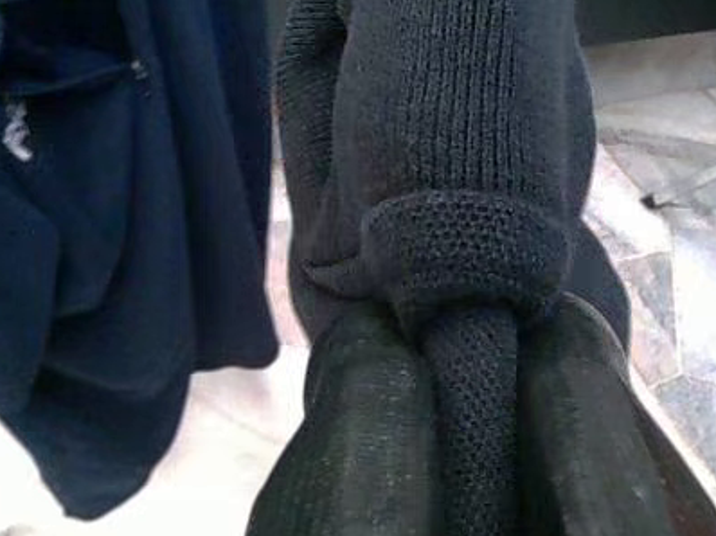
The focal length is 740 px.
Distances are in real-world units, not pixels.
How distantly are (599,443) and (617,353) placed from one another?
2.0 cm

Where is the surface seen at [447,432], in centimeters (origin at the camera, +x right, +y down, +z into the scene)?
(0.9, 1.6, 6.9)

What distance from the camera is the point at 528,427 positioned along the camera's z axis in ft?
0.218

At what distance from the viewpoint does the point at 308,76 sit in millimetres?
129

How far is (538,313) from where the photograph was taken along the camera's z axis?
0.248 feet

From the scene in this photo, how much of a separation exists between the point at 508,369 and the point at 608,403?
10 mm

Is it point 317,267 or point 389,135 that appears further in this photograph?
point 317,267

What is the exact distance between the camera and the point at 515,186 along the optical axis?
76 mm

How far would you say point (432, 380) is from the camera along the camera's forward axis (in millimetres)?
72

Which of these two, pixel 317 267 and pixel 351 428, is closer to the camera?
pixel 351 428

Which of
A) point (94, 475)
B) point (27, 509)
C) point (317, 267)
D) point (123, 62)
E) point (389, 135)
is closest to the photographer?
point (389, 135)

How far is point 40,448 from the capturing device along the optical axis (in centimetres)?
53.6

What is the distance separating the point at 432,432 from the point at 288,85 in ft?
0.273

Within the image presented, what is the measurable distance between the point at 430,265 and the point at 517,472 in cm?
2.2

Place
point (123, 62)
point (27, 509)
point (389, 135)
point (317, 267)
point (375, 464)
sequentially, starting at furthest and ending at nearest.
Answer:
point (27, 509) > point (123, 62) > point (317, 267) > point (389, 135) > point (375, 464)

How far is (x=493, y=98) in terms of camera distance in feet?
0.258

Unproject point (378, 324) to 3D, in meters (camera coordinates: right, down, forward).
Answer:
(0.002, 0.006, 0.079)

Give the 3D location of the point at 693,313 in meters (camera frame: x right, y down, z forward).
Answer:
(0.476, 0.064, 0.997)

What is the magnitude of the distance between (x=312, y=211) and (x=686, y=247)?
108.3cm

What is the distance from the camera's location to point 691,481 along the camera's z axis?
0.198 feet

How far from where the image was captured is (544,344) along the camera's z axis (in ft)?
0.242

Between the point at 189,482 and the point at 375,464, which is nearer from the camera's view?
the point at 375,464
